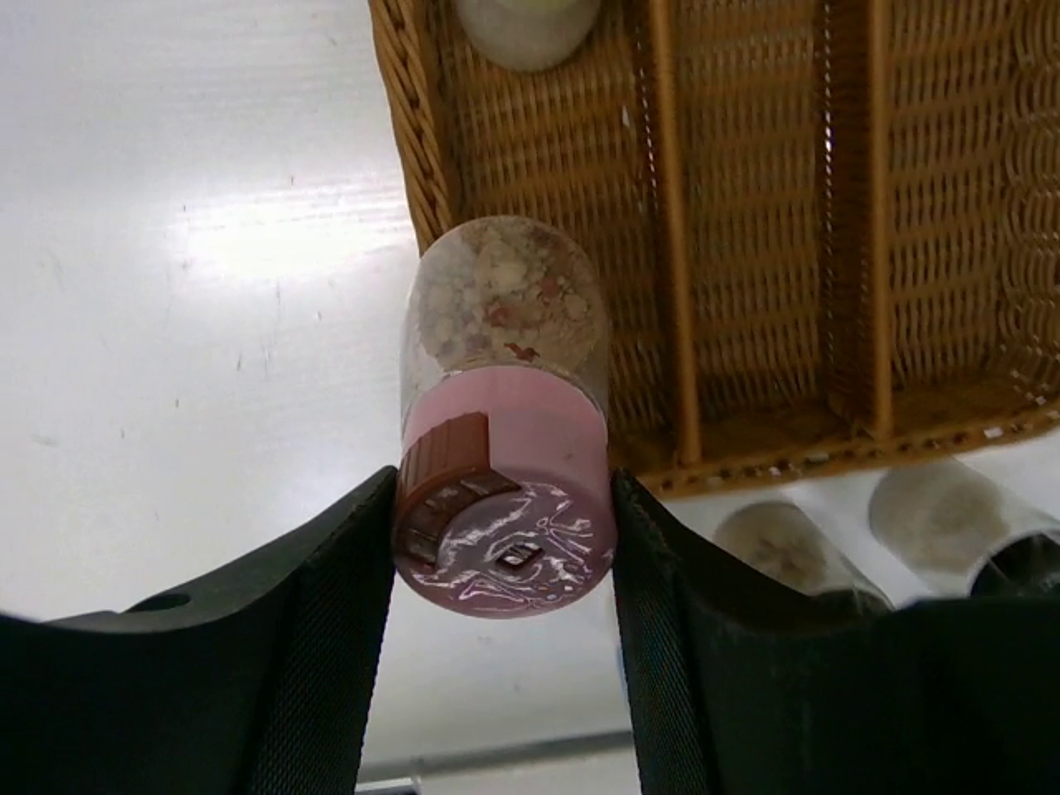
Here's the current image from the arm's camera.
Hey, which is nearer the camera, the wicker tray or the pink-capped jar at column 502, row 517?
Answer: The pink-capped jar.
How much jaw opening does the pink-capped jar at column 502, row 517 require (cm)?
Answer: Close to 4.1 cm.
